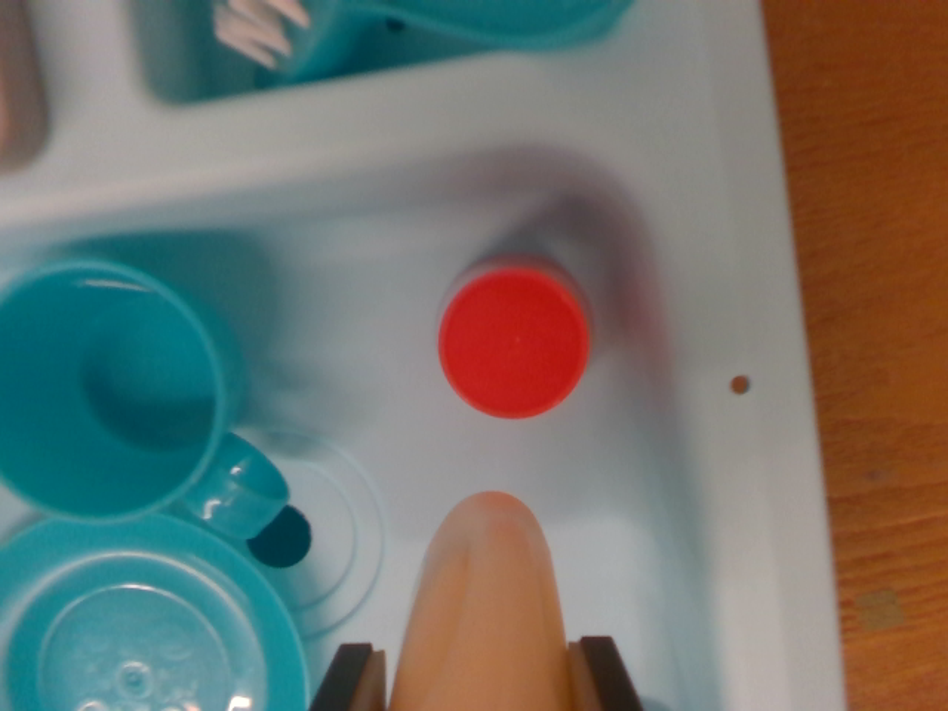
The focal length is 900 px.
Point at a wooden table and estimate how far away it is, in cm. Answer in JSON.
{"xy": [874, 221], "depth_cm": 26.8}
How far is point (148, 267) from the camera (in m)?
0.23
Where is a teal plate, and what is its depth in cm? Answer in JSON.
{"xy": [139, 628], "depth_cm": 24.5}
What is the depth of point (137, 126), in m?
0.17
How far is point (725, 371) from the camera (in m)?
0.18
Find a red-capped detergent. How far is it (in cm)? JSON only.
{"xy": [513, 344], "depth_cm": 18.2}
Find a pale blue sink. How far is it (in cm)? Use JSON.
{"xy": [371, 237], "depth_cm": 23.3}
